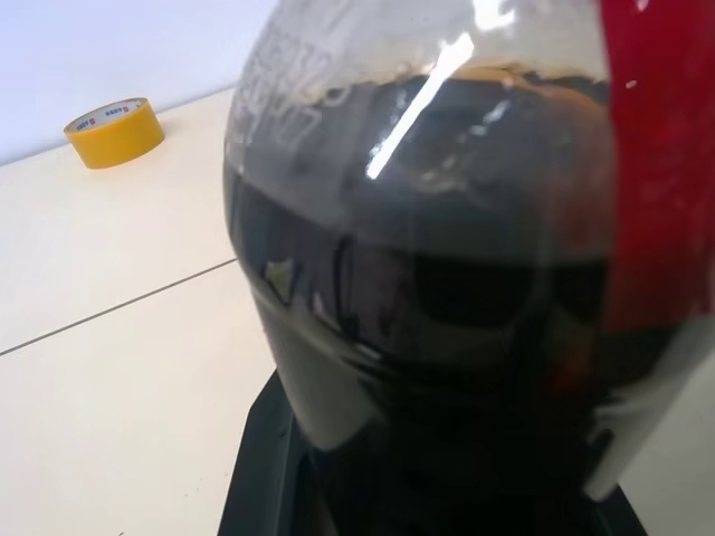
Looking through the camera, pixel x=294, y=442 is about 6.6 centimetres away.
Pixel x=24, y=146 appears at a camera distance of 47.7 centimetres.
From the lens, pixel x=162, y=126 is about 46.6 centimetres away.
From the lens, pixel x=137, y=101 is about 43.0 centimetres away.
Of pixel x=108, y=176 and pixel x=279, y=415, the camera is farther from pixel x=108, y=176.
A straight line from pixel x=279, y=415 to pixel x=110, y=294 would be 21.4 centimetres long.
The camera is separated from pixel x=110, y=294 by 24.5 centimetres.
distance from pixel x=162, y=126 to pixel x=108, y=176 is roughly 10.6 centimetres
